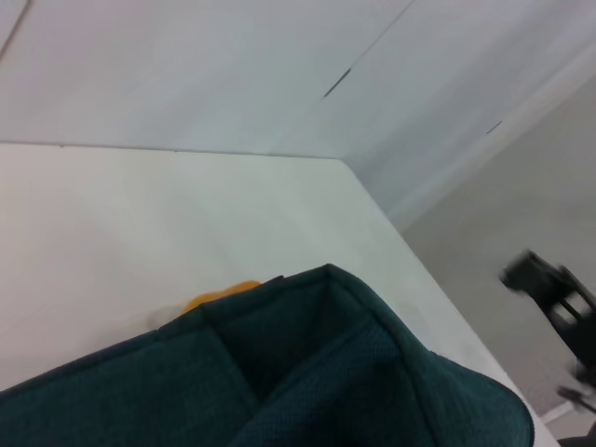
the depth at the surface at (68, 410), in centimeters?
Roughly 29.3 centimeters from the viewpoint.
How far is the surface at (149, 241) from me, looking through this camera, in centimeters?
That's 47.1 centimeters.
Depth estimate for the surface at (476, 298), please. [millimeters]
That's 1567 millimeters.
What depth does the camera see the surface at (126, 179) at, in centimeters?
Roughly 50.0 centimeters from the viewpoint.
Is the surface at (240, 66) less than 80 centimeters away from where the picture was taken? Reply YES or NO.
YES
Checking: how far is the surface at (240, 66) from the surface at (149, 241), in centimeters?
Somewhere around 18.1 centimeters.
